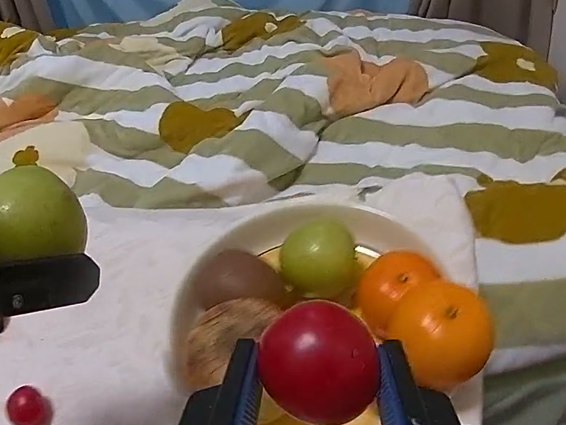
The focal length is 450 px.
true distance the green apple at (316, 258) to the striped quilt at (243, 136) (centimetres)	43
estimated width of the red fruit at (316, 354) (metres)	0.03
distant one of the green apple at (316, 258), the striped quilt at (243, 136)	striped quilt
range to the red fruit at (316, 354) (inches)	4
